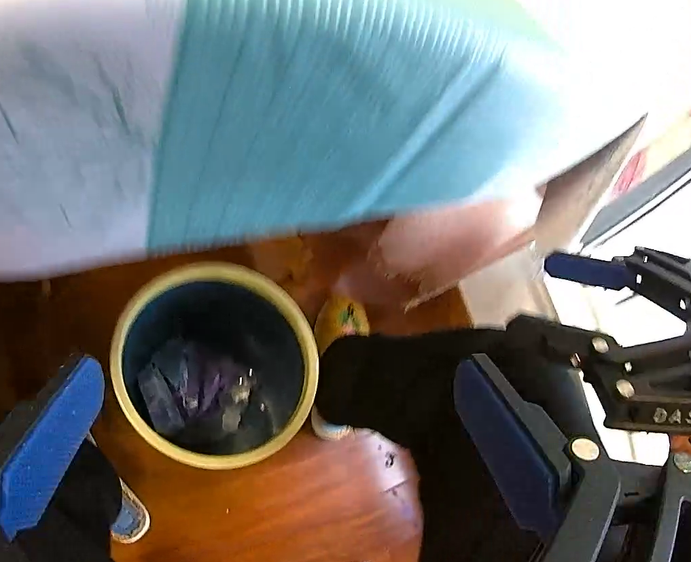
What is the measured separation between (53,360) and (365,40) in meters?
0.673

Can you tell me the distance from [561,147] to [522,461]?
283mm

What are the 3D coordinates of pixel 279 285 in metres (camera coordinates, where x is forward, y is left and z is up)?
(0.807, 0.128, -0.010)

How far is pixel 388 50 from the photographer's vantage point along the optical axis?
12.7 cm

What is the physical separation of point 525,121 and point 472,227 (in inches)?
16.42

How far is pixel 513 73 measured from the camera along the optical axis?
0.169m

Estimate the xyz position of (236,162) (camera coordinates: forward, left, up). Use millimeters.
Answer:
(152, 41, 45)

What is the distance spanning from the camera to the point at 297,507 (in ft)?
2.138

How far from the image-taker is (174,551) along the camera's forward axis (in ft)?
1.730

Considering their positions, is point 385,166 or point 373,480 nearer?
point 385,166

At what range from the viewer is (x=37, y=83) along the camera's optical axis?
0.256ft

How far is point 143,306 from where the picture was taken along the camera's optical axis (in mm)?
436

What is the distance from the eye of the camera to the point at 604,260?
0.219m

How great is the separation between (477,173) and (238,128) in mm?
179

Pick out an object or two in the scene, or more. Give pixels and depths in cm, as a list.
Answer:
- reddish-brown wooden floor (276, 514): 63.0 cm

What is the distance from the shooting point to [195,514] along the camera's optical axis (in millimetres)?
568

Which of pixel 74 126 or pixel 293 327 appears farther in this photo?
pixel 293 327

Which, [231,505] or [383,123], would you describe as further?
[231,505]
